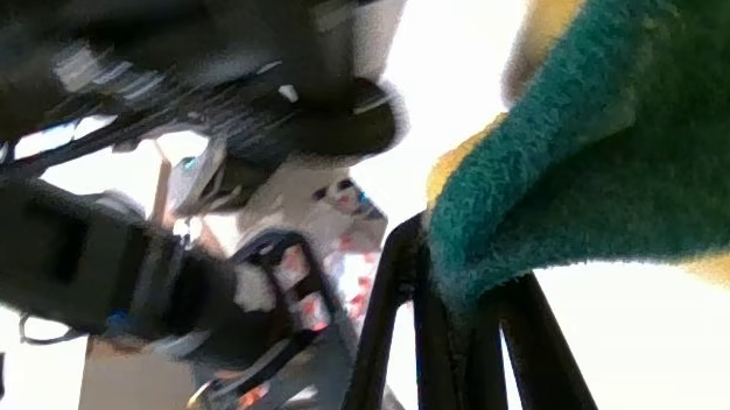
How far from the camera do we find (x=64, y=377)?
1.43m

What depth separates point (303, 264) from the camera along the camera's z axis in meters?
0.60

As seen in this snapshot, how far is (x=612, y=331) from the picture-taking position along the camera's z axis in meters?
0.32

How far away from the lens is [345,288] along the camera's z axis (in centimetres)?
58.6

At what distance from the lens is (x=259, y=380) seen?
1.897ft

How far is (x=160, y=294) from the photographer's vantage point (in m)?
0.48

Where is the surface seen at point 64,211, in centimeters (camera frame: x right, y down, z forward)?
(-17.0, 0.4, 42.8)

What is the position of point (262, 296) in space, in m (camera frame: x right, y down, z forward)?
(-0.078, 0.069, 0.565)

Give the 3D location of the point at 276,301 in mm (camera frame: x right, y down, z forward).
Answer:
(-69, 75, 578)

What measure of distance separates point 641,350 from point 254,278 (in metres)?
0.33

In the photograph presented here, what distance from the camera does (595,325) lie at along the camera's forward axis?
12.86 inches

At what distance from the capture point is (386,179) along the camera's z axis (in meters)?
0.47

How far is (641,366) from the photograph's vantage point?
30.6cm
